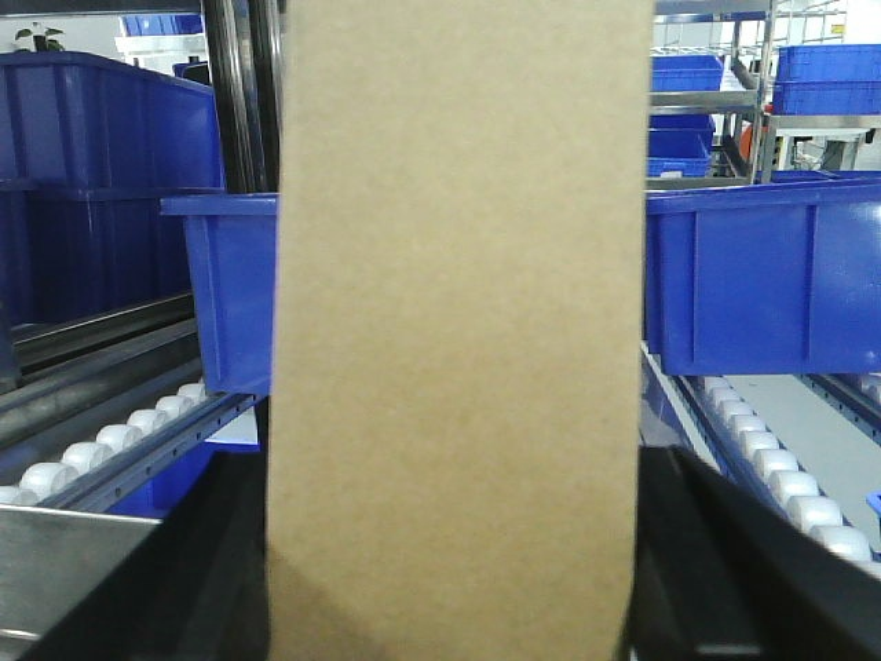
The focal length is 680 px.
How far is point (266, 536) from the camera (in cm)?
8.8
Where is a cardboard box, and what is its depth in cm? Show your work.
Position in the image: (461, 316)
Opposite edges: (277, 324), (640, 336)
Size in the image = √((640 − 277)² + (336 − 324)²) = 363 px
Real size ≈ 4.6 cm
Distance from the camera = focal length × real size / size in the image = 680 × 4.6 / 363 = 8.6 cm
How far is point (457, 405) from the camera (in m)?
0.086
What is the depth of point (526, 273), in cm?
8.5
